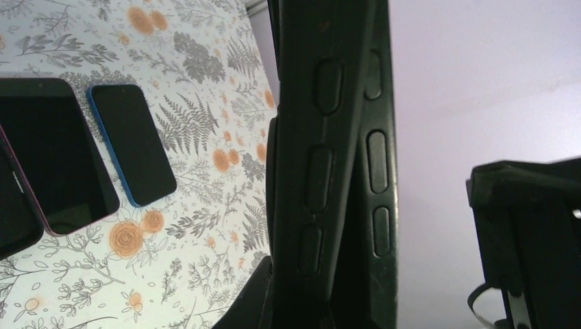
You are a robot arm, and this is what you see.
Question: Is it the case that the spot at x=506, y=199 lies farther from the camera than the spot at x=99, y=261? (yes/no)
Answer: No

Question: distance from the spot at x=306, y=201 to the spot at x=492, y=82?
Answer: 0.764 metres

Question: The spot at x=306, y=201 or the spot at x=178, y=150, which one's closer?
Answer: The spot at x=306, y=201

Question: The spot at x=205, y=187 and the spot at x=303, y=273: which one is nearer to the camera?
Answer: The spot at x=303, y=273

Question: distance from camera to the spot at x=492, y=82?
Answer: 0.645 metres

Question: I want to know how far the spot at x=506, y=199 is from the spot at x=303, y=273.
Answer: 0.176 metres

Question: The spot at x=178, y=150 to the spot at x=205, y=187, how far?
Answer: 0.072 metres

